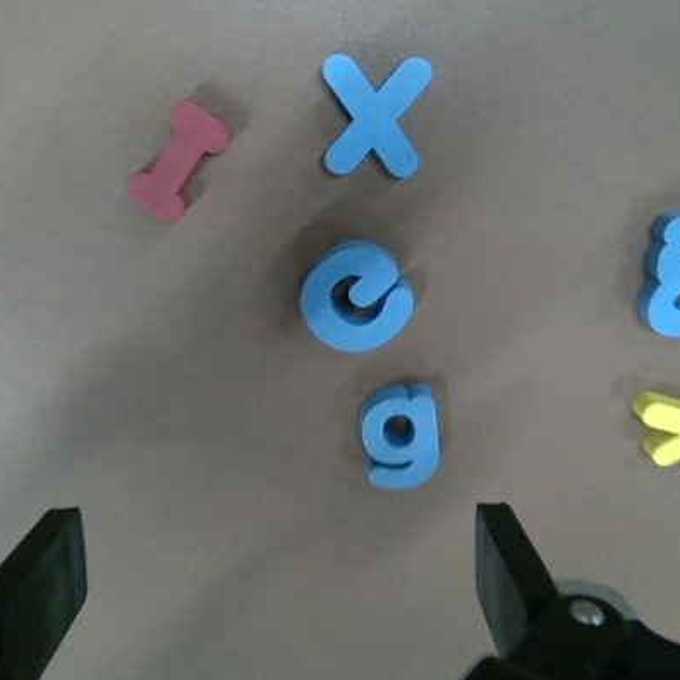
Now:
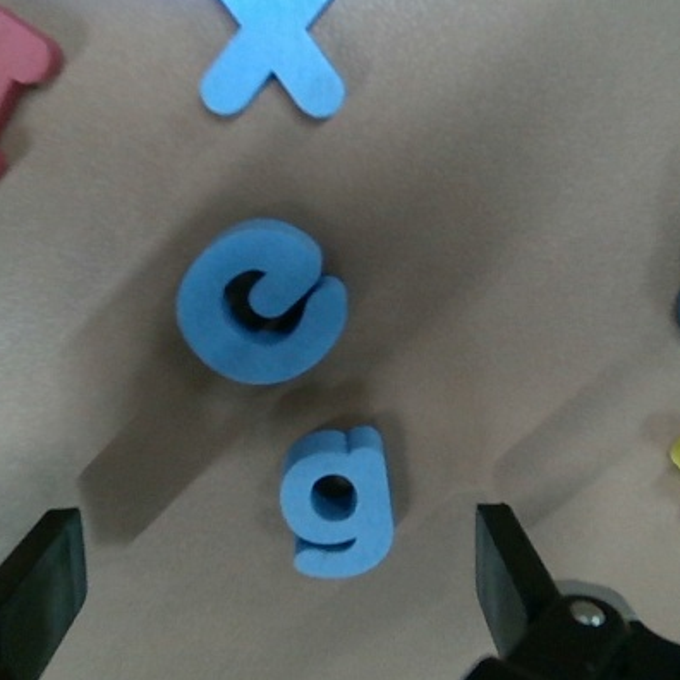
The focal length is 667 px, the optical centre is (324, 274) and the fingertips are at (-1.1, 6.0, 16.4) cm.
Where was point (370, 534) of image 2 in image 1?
[422, 458]
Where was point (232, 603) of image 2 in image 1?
[321, 508]
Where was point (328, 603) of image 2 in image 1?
[390, 509]
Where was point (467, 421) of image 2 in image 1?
[491, 380]
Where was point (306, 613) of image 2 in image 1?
[374, 516]
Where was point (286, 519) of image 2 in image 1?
[365, 445]
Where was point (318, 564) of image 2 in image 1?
[385, 478]
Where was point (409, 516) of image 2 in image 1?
[451, 444]
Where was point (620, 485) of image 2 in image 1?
[597, 428]
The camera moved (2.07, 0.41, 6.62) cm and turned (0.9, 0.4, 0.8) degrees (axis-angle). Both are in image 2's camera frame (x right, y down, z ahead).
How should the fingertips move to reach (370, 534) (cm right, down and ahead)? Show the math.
In image 1: (422, 458)
Lens distortion: small
Without the rotation = (422, 458) rotated by (-0.9, -0.4, -0.8) degrees = (420, 468)
Disparity in y = 468 - 534 = -66 px
Pixels from centre = 468 - 274 = 194 px
Depth = (focal length × move down - pixels from centre × move ahead) / disparity = (667 × 0.41 - 194 × 6.62) / (-66) = (273.47 - 1284.28) / (-66) = -1010.81 / (-66) = 15.3 cm
Right of the camera = (x - centre x) × depth / focal length = (370 - 324) × 15.3 / 667 = 1.1 cm
Down from the camera = (y - centre y) × depth / focal length = (534 - 274) × 15.3 / 667 = 6.0 cm
Offset = (right, down, depth) - fingertips = (1.1, 6.0, 15.3) - (-1.1, 6.0, 16.4) = (2.2, 0.0, -1.1) cm
Would closing now pinch that exact spot? maybe
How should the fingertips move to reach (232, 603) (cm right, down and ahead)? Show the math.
In image 1: (321, 508)
Lens distortion: small
Without the rotation = (321, 508) rotated by (-0.9, -0.4, -0.8) degrees = (320, 520)
Disparity in x = 320 - 232 = 88 px
Pixels from centre = 320 - 324 = -4 px
Depth = (focal length × move right - pixels from centre × move ahead) / disparity = (667 × 2.07 - (-4) × 6.62) / 88 = (1380.69 - (-26.48)) / 88 = 1407.17 / 88 = 16.0 cm
Right of the camera = (x - centre x) × depth / focal length = (232 - 324) × 16.0 / 667 = -2.2 cm
Down from the camera = (y - centre y) × depth / focal length = (603 - 274) × 16.0 / 667 = 7.9 cm
Offset = (right, down, depth) - fingertips = (-2.2, 7.9, 16.0) - (-1.1, 6.0, 16.4) = (-1.1, 1.9, -0.4) cm
Would closing now pinch that exact spot? no
